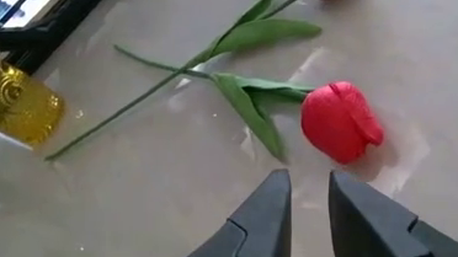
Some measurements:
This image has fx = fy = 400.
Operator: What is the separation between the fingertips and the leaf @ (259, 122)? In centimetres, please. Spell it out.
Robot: Sixteen centimetres.
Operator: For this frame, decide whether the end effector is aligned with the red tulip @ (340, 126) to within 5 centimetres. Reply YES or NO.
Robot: YES.
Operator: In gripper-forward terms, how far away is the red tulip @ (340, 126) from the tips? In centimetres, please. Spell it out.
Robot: Ten centimetres.
